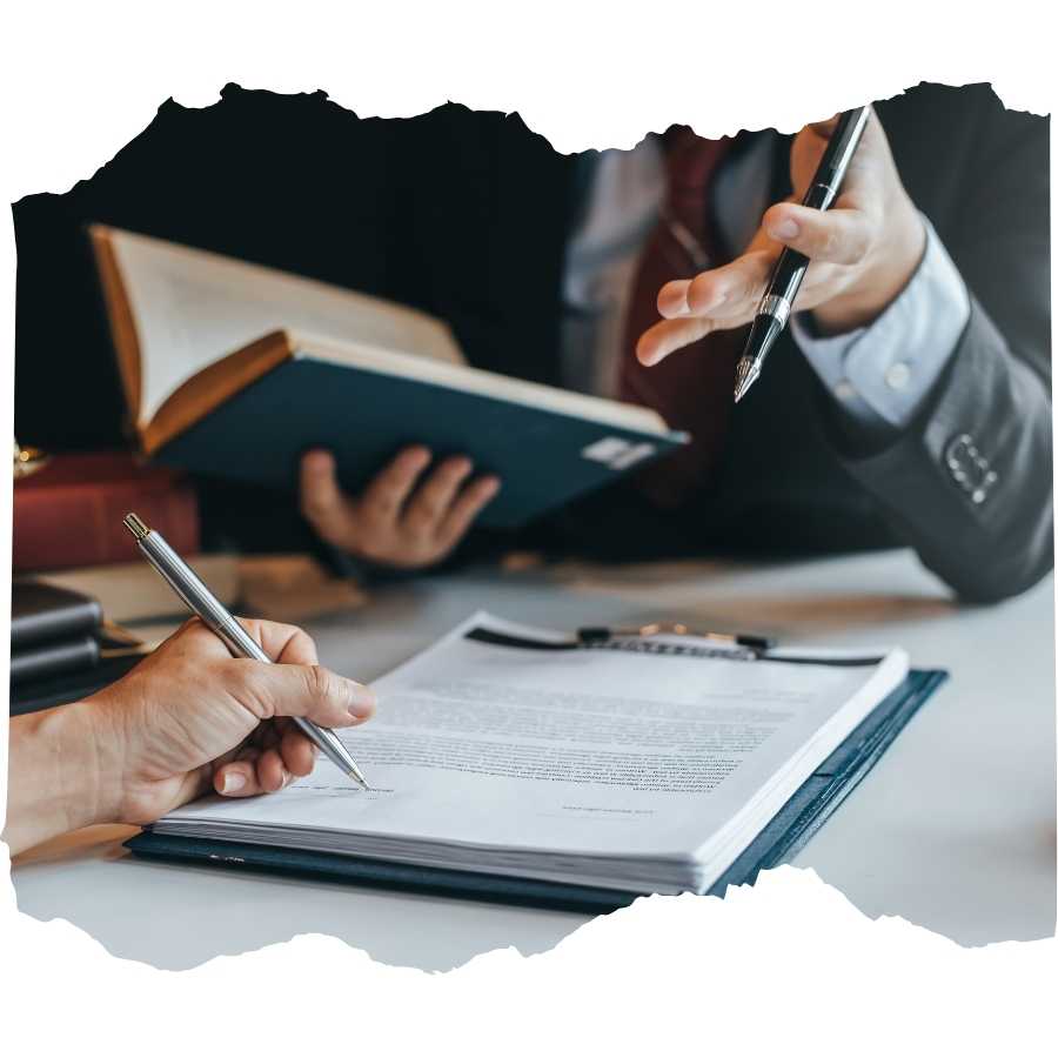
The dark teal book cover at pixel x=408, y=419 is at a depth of 97.5 cm.
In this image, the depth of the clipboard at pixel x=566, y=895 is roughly 64.3 cm.
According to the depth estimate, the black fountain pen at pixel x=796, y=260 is 71.4 cm from the camera.
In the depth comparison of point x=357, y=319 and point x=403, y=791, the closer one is point x=403, y=791.
